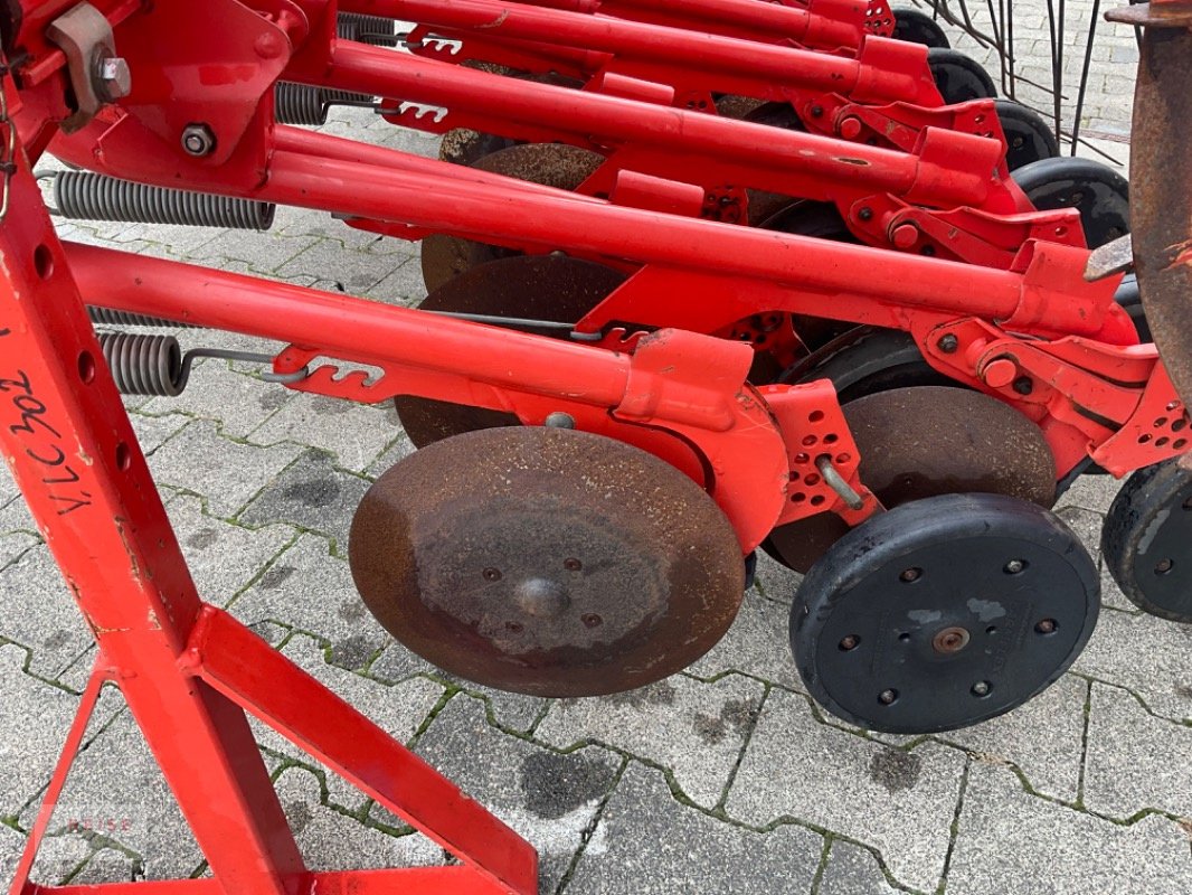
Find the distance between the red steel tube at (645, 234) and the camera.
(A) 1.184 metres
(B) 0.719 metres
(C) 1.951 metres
A
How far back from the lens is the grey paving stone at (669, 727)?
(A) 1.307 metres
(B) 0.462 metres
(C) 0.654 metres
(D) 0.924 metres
A
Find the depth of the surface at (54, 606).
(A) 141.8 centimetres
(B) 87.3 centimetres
A
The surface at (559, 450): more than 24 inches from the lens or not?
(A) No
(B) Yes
B
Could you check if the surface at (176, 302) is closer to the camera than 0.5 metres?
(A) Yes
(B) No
B
